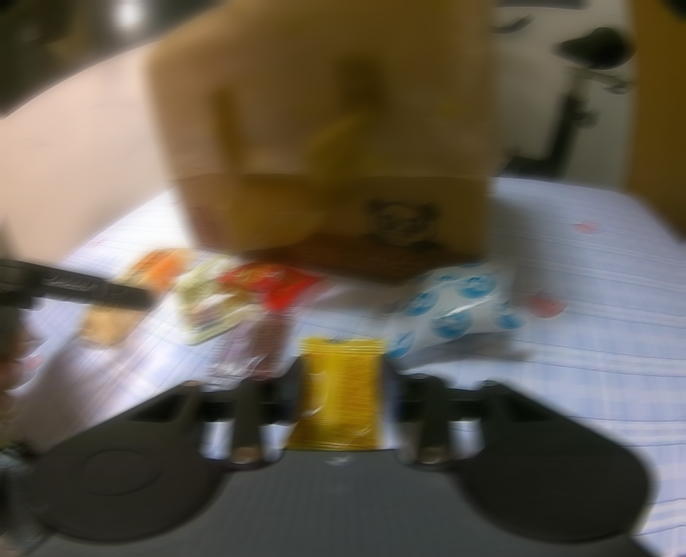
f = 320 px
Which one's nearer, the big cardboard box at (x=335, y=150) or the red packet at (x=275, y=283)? the big cardboard box
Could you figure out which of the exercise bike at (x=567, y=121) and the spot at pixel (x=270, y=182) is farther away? the exercise bike at (x=567, y=121)
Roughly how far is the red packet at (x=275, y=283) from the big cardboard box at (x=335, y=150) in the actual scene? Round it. 12 cm
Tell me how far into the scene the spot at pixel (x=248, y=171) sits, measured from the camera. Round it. 23 cm
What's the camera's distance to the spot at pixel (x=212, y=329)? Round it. 22 cm
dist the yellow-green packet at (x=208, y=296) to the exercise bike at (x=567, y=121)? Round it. 101 cm
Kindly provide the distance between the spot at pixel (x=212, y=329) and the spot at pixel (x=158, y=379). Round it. 6 cm
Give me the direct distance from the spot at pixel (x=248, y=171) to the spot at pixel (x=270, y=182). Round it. 2 cm
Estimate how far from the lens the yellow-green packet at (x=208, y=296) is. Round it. 25 cm
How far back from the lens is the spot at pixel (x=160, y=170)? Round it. 105 cm
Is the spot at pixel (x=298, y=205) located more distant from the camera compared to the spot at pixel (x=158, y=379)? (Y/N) Y
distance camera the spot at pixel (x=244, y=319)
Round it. 22 cm
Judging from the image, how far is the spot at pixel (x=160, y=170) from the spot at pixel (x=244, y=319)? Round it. 113 cm
